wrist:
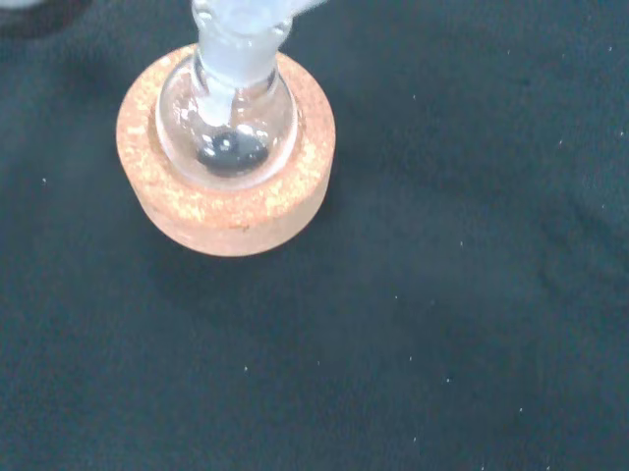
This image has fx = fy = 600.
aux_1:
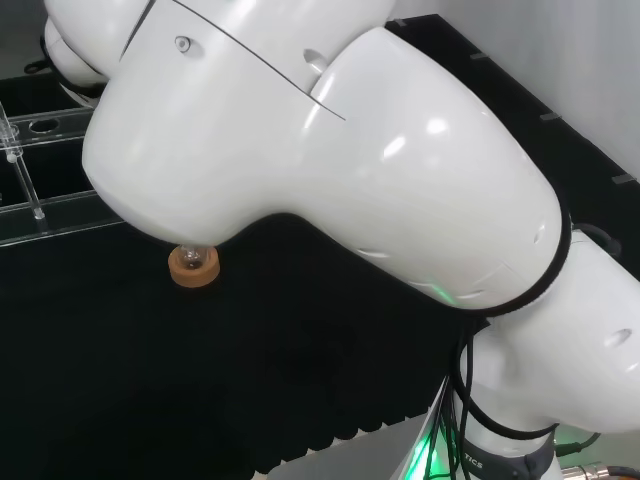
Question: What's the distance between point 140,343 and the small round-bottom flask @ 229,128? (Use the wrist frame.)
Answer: about 8.7 cm

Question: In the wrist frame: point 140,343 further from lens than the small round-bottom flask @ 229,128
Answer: yes

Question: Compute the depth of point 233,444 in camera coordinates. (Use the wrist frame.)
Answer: about 20.6 cm

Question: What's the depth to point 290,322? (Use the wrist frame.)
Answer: about 22.3 cm

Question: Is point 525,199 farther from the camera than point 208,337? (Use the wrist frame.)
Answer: yes

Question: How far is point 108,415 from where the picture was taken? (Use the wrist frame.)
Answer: about 20.5 cm

